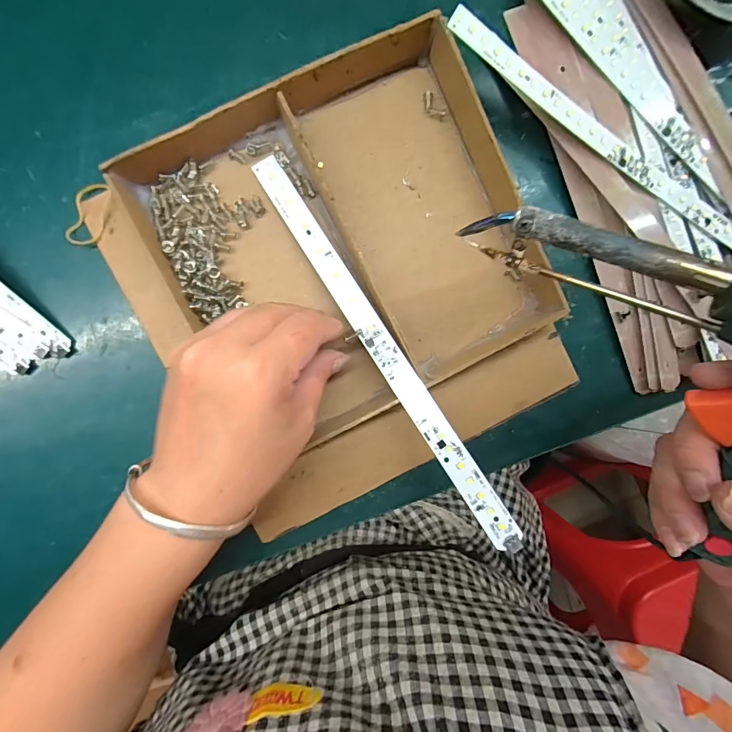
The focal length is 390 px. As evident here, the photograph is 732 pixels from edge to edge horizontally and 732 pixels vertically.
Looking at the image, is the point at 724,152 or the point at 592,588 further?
the point at 592,588

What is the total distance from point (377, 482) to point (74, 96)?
1.067ft

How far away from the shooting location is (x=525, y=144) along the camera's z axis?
0.277 meters

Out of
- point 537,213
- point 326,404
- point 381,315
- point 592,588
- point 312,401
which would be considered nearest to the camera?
point 537,213

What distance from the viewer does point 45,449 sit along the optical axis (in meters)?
0.262

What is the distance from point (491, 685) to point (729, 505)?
13.3 cm

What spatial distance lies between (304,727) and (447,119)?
35.6 cm

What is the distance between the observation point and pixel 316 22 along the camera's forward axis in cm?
25.9

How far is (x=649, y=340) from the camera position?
277mm

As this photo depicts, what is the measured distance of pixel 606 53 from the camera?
26.0cm

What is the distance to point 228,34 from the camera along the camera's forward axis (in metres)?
0.257

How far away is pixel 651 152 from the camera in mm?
263

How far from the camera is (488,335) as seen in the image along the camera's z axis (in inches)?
10.87

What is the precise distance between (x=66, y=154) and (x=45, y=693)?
302mm

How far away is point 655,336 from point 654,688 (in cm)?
21.1

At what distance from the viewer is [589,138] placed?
0.255m

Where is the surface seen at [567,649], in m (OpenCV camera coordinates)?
(0.110, 0.154, 0.212)

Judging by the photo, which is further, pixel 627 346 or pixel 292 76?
pixel 627 346

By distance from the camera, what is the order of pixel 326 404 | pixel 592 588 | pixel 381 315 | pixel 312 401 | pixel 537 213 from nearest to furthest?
pixel 537 213, pixel 312 401, pixel 381 315, pixel 326 404, pixel 592 588

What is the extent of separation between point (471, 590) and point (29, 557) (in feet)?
0.971

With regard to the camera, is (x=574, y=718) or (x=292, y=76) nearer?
(x=574, y=718)

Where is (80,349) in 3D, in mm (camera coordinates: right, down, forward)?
(-191, -11, 261)

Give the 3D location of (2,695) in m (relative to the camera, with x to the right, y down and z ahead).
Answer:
(-0.177, 0.161, 0.191)
